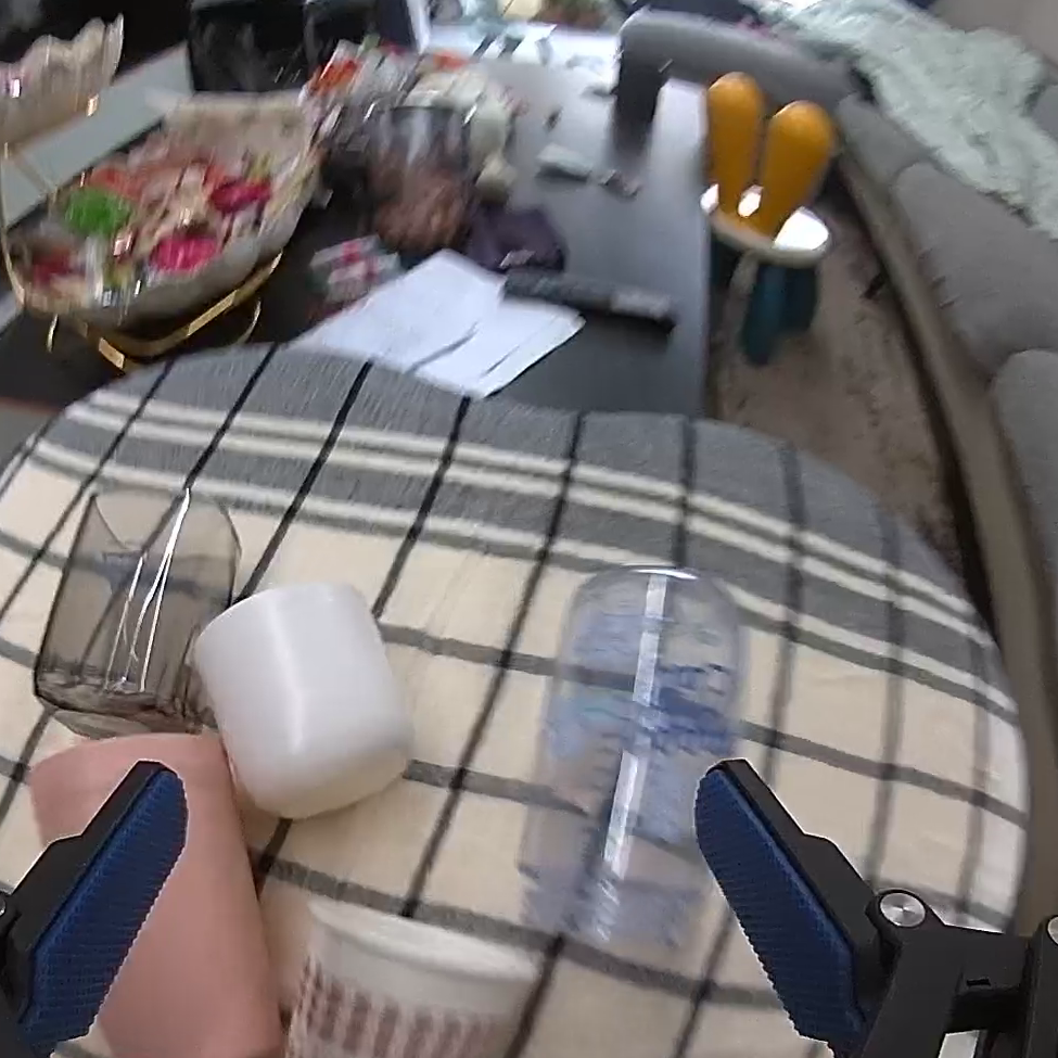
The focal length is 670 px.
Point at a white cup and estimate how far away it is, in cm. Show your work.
Position in the image: (293, 667)
Opposite edges: (266, 591), (342, 805)
Apparent size = √((342 − 266)² + (805 − 591)²) = 227 px
Physical size ≈ 7.7 cm
Depth = focal length × physical size ÷ apparent size = 670 × 7.7 ÷ 227 = 22.7 cm
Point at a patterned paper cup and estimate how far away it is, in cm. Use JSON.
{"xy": [402, 1020], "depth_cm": 15.0}
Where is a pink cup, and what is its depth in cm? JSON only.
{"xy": [190, 1005], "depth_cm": 15.8}
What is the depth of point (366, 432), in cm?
34.2
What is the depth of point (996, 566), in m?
0.674
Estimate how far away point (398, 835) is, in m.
0.239
